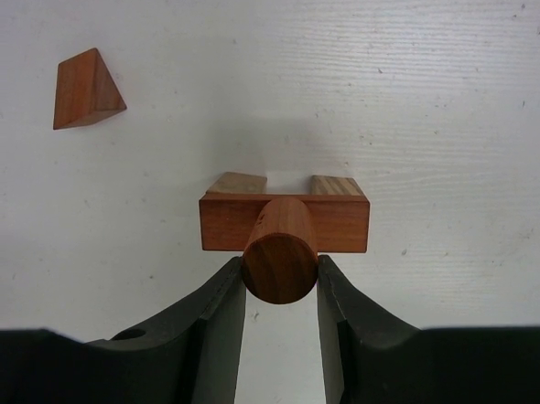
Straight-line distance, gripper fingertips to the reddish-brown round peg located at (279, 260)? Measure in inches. 0.6
